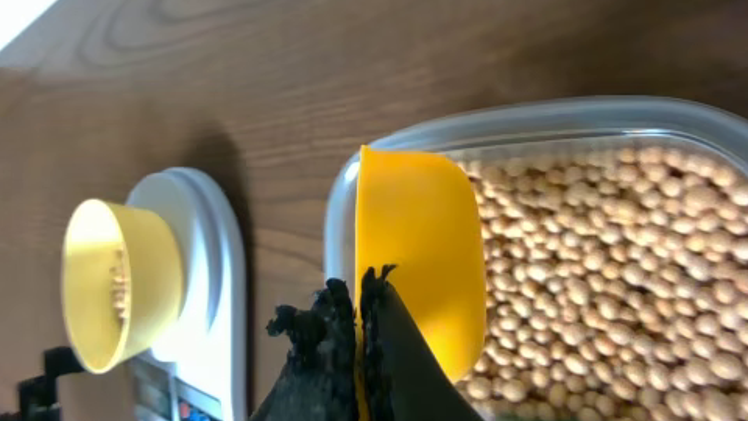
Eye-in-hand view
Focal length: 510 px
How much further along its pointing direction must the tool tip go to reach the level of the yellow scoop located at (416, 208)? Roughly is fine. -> 0.03 meters.
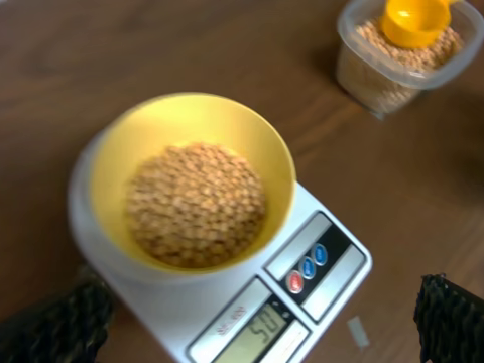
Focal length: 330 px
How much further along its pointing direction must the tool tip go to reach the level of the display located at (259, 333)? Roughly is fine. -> 0.08 meters.
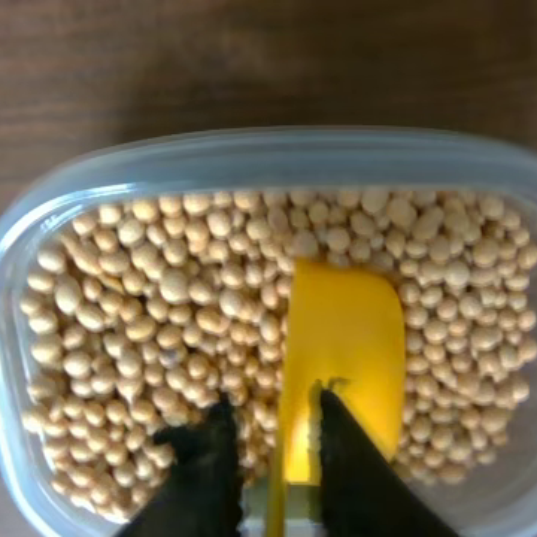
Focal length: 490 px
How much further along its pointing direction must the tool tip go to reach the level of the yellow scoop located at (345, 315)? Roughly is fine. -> 0.03 meters.
